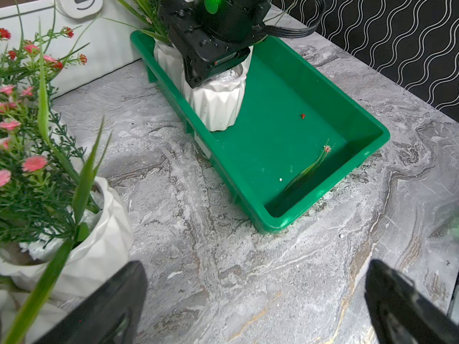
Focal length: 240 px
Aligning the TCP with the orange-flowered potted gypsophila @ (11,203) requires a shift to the left.
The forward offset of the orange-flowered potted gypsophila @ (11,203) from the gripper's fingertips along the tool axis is 5.5 centimeters.
